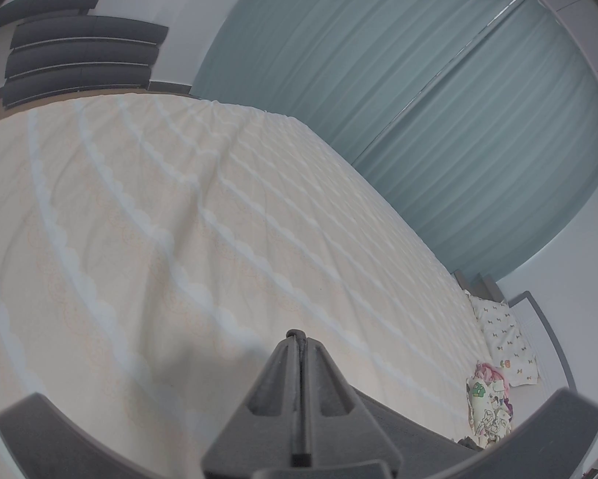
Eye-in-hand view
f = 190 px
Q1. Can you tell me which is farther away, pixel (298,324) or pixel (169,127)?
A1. Pixel (169,127)

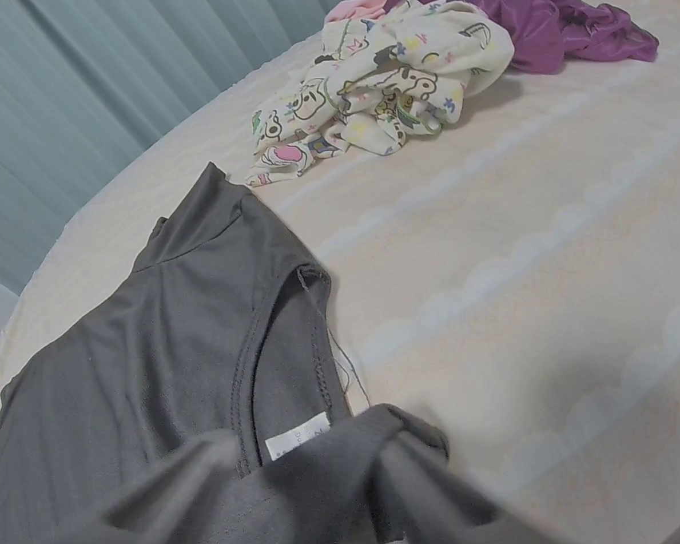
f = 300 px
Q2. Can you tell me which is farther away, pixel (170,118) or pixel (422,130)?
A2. Pixel (170,118)

